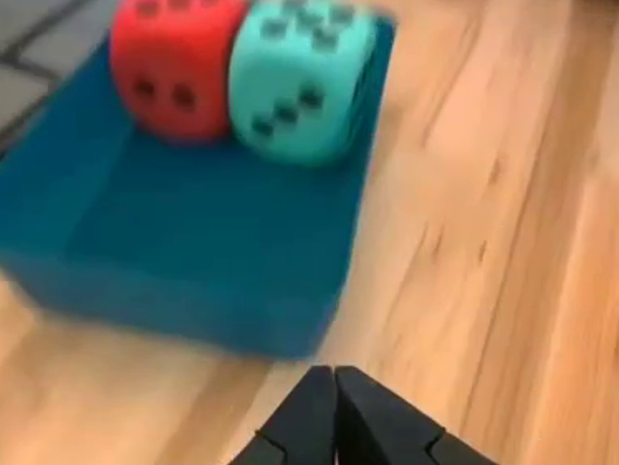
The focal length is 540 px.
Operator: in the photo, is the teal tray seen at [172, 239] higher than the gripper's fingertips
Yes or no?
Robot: yes
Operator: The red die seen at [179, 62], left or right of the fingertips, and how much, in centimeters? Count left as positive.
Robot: 7.9
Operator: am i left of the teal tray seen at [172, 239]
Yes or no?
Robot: no
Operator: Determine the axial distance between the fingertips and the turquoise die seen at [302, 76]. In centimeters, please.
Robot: 24.6
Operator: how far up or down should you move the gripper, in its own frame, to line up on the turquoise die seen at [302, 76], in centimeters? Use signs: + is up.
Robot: 6.8
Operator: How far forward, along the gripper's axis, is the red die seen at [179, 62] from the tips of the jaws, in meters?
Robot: 0.263
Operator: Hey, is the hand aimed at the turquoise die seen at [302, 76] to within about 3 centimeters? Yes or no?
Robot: no
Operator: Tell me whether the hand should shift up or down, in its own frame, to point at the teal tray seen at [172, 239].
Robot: down
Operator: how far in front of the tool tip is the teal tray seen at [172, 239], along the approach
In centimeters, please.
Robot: 22.8
